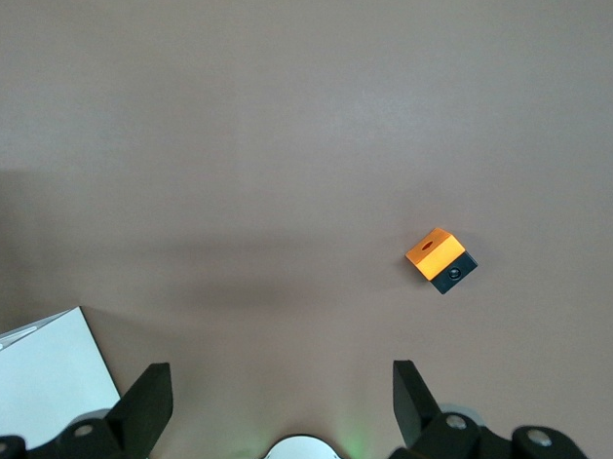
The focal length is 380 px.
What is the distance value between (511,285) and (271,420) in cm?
49.8

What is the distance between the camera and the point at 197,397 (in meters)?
0.70

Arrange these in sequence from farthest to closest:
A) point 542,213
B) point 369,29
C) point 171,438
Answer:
point 171,438
point 542,213
point 369,29

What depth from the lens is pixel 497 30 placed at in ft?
1.89

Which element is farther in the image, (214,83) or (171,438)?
(171,438)

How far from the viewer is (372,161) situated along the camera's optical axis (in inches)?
24.31

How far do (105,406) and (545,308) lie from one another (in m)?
0.78

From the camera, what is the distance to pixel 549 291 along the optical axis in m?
0.64

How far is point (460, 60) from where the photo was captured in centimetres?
58.7

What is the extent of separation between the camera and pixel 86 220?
2.134ft

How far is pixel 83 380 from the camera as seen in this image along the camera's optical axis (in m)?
0.62

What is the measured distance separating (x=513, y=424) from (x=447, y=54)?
26.12 inches

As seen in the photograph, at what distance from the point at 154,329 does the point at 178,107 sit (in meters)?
0.39

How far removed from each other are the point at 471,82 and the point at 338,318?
446 mm

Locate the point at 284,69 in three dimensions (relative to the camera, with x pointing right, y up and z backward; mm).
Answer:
(-36, 254, -598)

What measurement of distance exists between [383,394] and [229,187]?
18.25 inches

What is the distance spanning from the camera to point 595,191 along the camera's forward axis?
24.13 inches

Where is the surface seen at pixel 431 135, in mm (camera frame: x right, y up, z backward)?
(202, 151, -608)

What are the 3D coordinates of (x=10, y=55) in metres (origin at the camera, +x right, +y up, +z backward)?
(-0.480, 0.283, -0.607)

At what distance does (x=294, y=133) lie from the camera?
0.61 metres

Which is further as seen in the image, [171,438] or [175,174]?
[171,438]

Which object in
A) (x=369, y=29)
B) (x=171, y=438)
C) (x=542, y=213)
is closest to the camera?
(x=369, y=29)

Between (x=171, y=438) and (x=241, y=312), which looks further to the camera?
(x=171, y=438)
